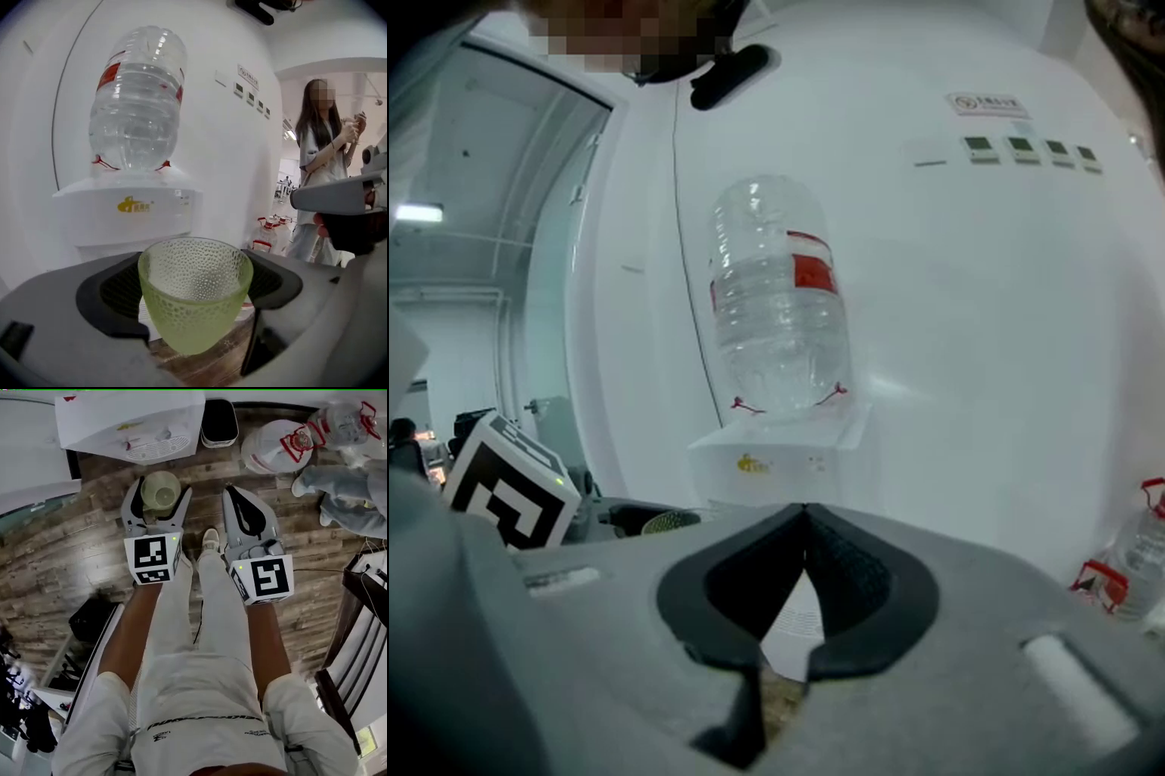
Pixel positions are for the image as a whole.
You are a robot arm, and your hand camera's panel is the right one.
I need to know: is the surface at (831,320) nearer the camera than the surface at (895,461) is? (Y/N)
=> Y.
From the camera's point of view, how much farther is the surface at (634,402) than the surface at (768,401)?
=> 0.350 m.
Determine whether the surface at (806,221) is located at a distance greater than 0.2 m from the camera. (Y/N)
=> Y.
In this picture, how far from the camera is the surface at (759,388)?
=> 0.416 m.
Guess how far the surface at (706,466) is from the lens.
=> 0.385 m.
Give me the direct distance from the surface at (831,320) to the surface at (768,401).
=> 0.184 m.
